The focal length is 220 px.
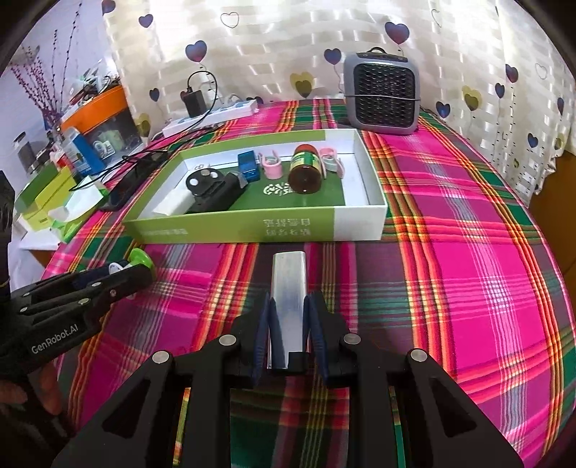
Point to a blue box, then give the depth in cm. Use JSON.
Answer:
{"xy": [249, 165], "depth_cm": 23.8}

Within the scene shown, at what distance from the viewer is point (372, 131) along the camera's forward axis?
0.297m

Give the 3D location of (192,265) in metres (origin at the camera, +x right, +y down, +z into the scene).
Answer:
(-0.080, 0.021, 0.176)

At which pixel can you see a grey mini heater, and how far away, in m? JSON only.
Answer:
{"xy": [381, 95], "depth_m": 0.245}

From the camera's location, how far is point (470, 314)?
109 millimetres

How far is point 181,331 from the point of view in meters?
0.136

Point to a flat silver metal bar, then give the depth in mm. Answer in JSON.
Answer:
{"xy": [288, 288], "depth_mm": 124}

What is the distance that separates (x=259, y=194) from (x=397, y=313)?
168 millimetres

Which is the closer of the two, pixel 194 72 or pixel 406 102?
pixel 406 102

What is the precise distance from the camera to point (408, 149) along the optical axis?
0.256 meters

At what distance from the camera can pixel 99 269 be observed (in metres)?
0.134

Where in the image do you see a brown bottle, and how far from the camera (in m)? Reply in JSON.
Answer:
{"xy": [305, 169], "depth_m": 0.192}

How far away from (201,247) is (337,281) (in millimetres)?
120

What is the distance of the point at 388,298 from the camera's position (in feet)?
0.434

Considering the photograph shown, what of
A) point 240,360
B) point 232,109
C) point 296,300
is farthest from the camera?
point 232,109

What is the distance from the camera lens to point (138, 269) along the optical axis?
0.444 ft

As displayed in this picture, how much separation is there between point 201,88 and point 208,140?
0.271 m

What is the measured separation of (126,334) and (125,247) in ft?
0.375

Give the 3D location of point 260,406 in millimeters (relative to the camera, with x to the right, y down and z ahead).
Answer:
(-15, 93, 99)

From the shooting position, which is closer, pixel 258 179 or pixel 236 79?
pixel 258 179

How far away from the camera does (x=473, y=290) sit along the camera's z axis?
0.119m
